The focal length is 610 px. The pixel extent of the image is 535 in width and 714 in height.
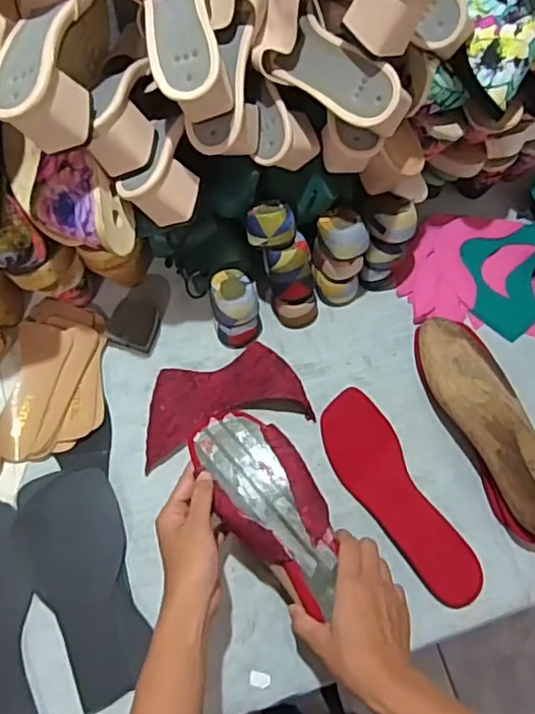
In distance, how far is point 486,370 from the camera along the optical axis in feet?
2.088

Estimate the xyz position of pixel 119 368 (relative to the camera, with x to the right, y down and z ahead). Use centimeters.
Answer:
(-17.1, 1.2, 71.2)

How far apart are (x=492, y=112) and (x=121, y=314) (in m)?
0.464

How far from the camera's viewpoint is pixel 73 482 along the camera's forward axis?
0.663m

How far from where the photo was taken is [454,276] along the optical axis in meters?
0.737

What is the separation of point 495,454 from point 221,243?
0.379 metres

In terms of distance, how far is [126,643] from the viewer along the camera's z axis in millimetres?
601

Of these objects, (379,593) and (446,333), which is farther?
(446,333)

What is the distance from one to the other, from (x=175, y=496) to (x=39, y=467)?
194mm

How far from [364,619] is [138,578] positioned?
0.241 meters

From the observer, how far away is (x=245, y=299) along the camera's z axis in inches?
26.52

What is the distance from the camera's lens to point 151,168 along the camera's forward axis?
54.0 centimetres

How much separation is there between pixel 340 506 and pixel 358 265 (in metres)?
0.269

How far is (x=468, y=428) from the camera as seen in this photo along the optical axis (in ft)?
2.027

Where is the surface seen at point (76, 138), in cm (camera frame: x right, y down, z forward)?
(-15.2, -17.4, 47.9)

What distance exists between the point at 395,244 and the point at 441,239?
0.106 metres

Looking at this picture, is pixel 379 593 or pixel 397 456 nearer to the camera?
pixel 379 593

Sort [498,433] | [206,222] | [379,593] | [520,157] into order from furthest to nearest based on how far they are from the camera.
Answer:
1. [520,157]
2. [206,222]
3. [498,433]
4. [379,593]

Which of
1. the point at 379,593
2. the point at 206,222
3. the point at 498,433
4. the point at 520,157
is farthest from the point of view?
the point at 520,157

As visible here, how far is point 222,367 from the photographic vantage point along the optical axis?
2.278 ft

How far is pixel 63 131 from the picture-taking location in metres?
0.469

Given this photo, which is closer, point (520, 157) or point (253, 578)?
point (253, 578)

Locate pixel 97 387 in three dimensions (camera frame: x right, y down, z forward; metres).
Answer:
(-0.191, 0.032, 0.695)
